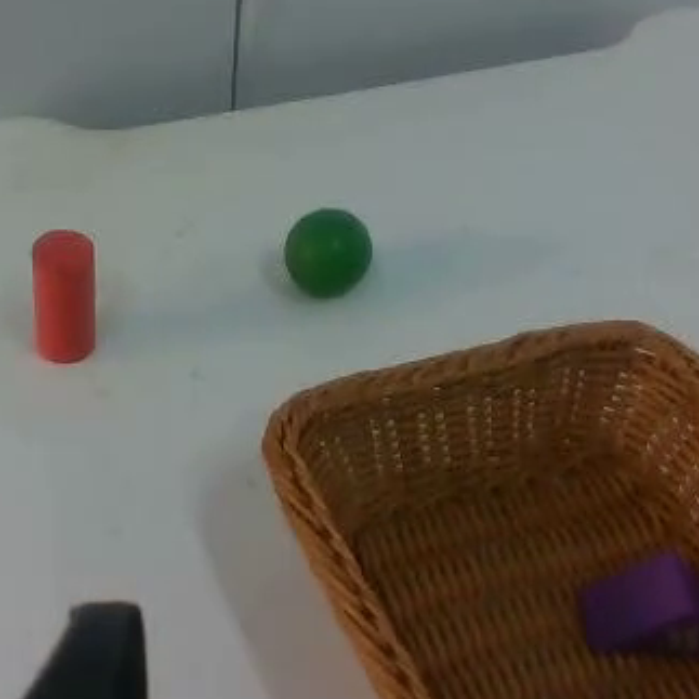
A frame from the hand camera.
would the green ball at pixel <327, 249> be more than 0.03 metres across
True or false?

True

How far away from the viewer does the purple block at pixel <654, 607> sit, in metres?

About 0.506 metres

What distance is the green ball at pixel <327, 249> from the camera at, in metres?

About 0.667 metres

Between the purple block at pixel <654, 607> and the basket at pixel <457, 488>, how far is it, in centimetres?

About 10.0 centimetres

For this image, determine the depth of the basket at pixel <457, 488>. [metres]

About 0.579 metres

